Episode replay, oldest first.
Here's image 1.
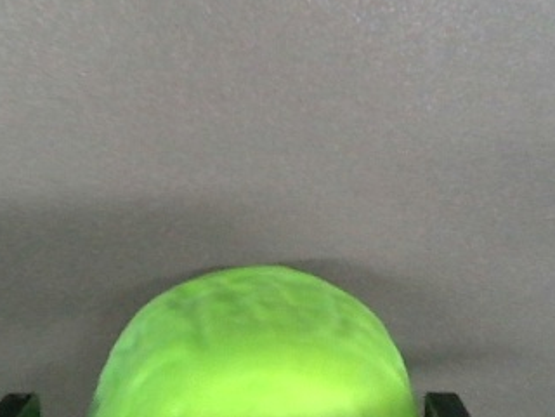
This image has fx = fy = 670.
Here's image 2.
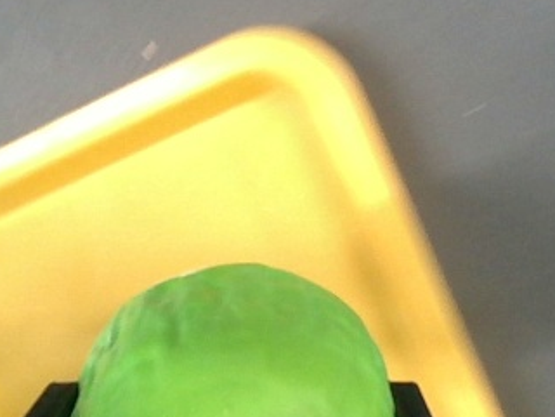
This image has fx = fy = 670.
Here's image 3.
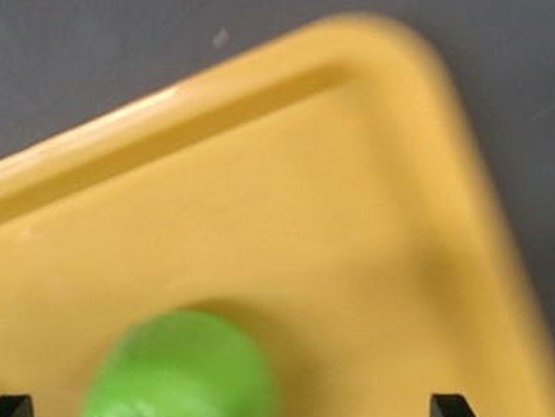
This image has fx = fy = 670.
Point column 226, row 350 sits 26.2 centimeters from the camera.
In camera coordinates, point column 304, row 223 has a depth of 27.7 centimeters.
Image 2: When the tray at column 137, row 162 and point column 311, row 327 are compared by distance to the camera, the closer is point column 311, row 327.
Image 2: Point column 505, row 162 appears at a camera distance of 27.1 centimeters.
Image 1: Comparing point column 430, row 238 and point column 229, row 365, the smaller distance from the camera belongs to point column 229, row 365.
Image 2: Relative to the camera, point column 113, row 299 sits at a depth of 30.3 centimeters.
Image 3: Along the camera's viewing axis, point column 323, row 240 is 27.8 centimeters out.
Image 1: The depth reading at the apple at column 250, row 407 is 12.2 centimeters.
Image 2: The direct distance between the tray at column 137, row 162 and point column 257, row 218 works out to 5.7 centimeters.
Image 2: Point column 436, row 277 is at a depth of 28.4 centimeters.
